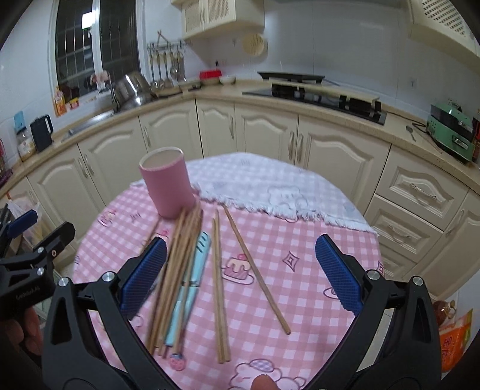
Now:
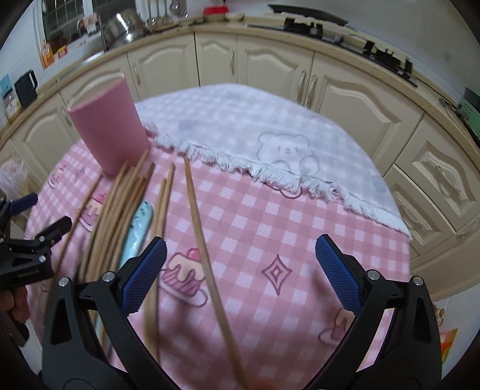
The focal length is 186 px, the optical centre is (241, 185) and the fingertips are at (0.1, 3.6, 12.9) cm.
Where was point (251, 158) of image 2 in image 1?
[265, 203]
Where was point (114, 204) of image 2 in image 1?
[182, 235]
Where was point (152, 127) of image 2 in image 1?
[196, 186]
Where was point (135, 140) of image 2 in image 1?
[187, 195]
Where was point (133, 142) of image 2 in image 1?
[186, 196]
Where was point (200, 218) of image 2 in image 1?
[242, 238]
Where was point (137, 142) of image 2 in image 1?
[189, 197]
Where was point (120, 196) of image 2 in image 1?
[186, 230]
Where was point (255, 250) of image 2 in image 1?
[276, 250]
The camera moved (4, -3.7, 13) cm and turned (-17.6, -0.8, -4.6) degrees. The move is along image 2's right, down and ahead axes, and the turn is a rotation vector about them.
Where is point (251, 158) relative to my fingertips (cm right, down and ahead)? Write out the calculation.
In image 1: (265, 203)
Lens distortion: small
Without the rotation = (265, 203) rotated by (17.6, 0.8, 4.6) degrees = (269, 147)
Disparity in x = 269 - 251 = 18 px
Pixels from centre = 269 - 241 = 28 px
Depth = (focal length × move right - pixels from centre × move ahead) / disparity = (186 × 4 - 28 × 13) / 18 = (744 - 364) / 18 = 380 / 18 = 21.1 cm
Right of the camera = (x - centre x) × depth / focal length = (251 - 241) × 21.1 / 186 = 1.1 cm
Down from the camera = (y - centre y) × depth / focal length = (158 - 185) × 21.1 / 186 = -3.1 cm
Offset = (right, down, depth) - fingertips = (1.1, -3.1, 21.1) - (0.1, 3.6, 12.9) = (1.0, -6.7, 8.2) cm
Would closing now pinch that exact spot? no
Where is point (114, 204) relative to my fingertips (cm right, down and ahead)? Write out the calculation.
In image 1: (182, 235)
Lens distortion: too large to triangulate
Depth ≈ 16.0 cm
Right of the camera ≈ -13.2 cm
Down from the camera ≈ 2.0 cm
Offset = (right, down, depth) - fingertips = (-13.2, 2.0, 16.0) - (0.1, 3.6, 12.9) = (-13.3, -1.6, 3.1) cm
Would closing now pinch that exact spot? no
